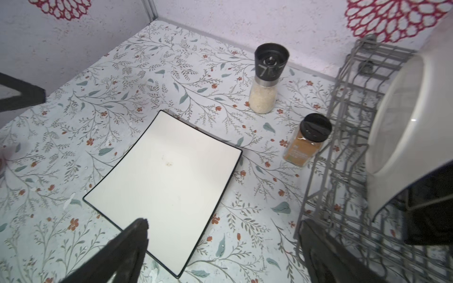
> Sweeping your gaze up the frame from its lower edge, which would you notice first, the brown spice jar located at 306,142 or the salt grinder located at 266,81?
the brown spice jar
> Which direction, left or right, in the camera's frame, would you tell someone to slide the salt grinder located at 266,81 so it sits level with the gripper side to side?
left
